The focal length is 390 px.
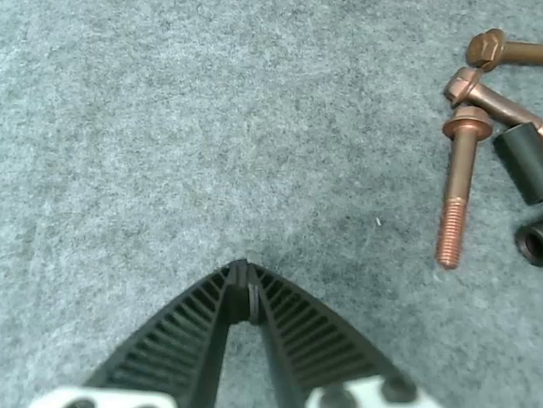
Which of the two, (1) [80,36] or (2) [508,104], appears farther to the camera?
(1) [80,36]

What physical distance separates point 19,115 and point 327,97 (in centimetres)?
15.1

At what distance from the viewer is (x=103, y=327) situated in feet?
0.517

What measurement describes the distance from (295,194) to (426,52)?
111mm

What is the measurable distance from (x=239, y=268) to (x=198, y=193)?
6.1cm

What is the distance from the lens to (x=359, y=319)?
162 mm

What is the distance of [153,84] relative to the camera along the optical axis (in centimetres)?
20.1

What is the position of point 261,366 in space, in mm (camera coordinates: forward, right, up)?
(154, -4, -63)

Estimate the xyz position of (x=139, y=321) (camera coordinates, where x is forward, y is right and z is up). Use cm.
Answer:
(15.9, -5.3, -4.7)

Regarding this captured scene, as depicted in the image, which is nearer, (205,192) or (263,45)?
(205,192)

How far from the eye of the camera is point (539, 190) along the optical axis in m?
0.172

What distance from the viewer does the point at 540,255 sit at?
6.56 inches

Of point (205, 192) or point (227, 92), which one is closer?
point (205, 192)

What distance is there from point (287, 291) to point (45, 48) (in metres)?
0.186

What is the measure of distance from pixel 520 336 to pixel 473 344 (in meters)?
0.021

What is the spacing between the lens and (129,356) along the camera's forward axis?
0.292 feet

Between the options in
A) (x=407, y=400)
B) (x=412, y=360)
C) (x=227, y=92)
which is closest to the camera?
(x=407, y=400)

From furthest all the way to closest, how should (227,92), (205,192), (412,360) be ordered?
(227,92) > (205,192) > (412,360)

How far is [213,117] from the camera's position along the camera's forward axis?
195mm

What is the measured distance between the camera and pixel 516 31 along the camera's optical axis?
0.222 metres

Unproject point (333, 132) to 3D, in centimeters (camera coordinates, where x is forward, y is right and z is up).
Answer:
(19.3, 3.0, 3.5)

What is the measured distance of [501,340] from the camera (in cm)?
16.0

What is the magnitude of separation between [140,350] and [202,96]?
0.459 ft
